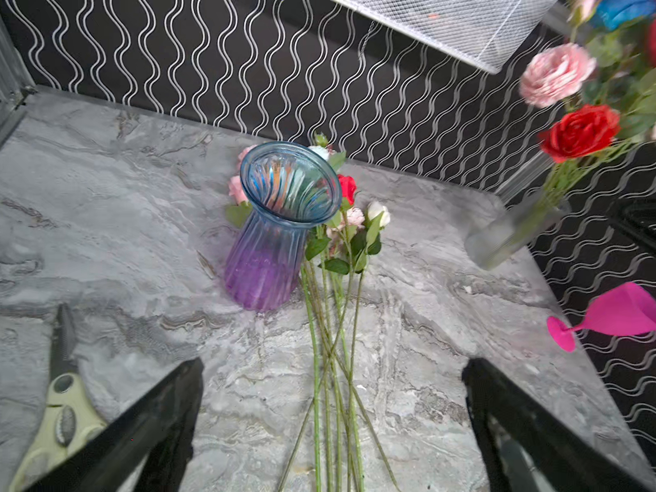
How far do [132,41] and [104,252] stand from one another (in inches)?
13.68

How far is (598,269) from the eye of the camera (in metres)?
0.64

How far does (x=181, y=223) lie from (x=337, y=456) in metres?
0.38

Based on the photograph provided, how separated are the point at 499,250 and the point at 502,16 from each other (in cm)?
41.7

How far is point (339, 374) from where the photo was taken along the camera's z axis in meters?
0.41

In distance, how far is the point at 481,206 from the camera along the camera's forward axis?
2.595ft

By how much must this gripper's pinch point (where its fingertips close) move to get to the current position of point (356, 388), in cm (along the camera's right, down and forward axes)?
(4.0, 14.7, 31.3)

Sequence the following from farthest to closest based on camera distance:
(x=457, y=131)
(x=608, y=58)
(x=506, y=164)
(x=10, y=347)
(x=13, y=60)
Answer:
(x=506, y=164) > (x=457, y=131) > (x=13, y=60) > (x=608, y=58) > (x=10, y=347)

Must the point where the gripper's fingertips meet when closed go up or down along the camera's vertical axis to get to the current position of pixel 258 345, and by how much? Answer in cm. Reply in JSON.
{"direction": "down", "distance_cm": 8.2}

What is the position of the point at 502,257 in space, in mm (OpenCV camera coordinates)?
(399, 23, 614)

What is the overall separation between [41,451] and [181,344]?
0.437 ft

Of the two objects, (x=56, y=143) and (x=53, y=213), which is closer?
(x=53, y=213)

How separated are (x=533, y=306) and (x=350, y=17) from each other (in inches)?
27.62

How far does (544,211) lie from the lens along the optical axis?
51.5 centimetres

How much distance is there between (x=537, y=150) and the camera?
765 mm

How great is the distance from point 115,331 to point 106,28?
0.46 m

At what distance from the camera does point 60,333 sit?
1.053 feet

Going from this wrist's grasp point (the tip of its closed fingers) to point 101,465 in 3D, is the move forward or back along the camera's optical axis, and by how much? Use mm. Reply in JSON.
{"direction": "back", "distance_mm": 39}

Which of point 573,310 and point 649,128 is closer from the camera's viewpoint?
point 649,128

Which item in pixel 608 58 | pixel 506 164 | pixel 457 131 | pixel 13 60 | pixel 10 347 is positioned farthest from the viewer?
pixel 506 164

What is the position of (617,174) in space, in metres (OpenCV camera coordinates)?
(0.687, -0.157, 0.619)

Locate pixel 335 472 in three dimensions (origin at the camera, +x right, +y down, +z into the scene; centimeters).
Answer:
(1.0, 25.6, 35.0)

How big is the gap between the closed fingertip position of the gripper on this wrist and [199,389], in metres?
0.05

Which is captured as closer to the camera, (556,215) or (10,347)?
(10,347)

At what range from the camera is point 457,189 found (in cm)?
79.1

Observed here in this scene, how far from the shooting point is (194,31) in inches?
18.26

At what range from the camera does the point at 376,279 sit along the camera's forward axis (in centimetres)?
52.2
